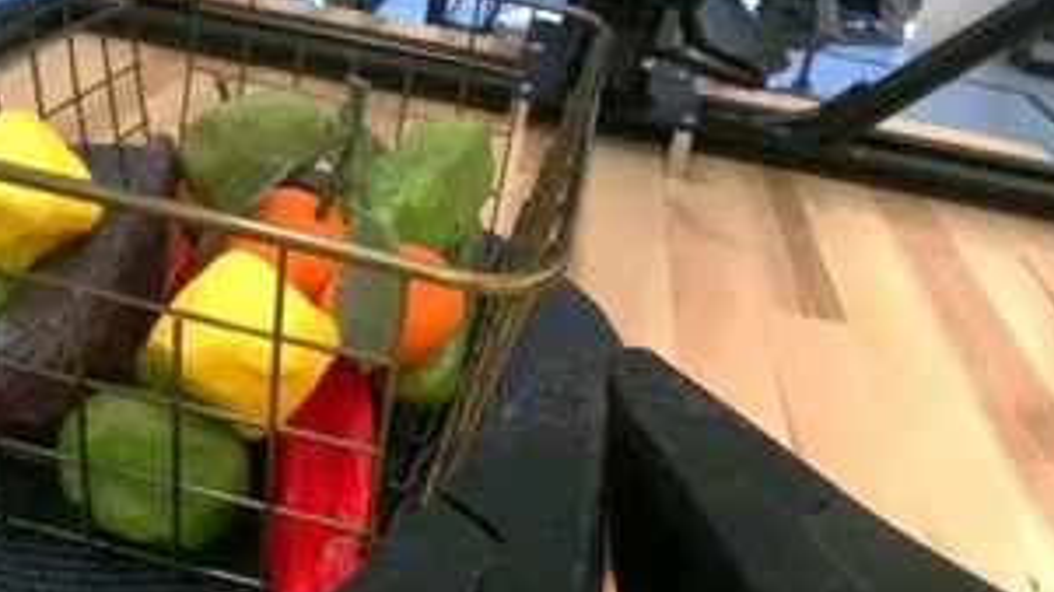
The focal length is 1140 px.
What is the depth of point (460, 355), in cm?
38.3
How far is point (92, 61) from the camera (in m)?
0.71
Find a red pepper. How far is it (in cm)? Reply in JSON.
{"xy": [323, 474], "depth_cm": 31.8}
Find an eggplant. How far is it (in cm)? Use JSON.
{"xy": [68, 334], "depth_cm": 32.9}
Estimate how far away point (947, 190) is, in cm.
75.6
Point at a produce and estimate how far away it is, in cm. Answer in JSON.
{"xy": [127, 422], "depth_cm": 31.3}
